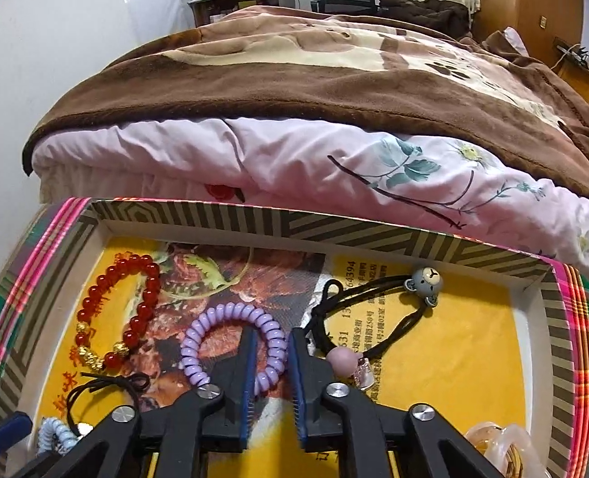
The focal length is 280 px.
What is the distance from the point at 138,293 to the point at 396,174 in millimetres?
299

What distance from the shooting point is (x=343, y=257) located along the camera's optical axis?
0.16 metres

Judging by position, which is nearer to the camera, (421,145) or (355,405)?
(355,405)

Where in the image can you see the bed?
(318, 99)

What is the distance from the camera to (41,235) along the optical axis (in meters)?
0.20

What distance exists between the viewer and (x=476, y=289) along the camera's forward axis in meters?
0.15

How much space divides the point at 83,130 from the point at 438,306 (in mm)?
582

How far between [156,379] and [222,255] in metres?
0.09

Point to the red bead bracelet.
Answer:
(120,314)

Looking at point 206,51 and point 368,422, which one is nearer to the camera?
point 368,422

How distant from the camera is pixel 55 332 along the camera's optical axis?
13.1 centimetres

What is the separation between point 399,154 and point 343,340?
0.882 feet

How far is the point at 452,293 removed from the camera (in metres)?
0.15

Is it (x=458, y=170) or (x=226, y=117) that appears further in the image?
(x=226, y=117)

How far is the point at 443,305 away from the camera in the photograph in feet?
0.47

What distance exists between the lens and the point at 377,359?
127 mm

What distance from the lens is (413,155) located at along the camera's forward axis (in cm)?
32.1

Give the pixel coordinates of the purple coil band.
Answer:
[234,341]

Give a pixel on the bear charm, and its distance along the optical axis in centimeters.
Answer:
(426, 285), 14.0 centimeters

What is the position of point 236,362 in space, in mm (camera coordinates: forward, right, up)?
(90, -20, -43)

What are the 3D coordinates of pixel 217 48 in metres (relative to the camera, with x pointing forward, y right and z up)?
(0.538, -0.170, 0.466)
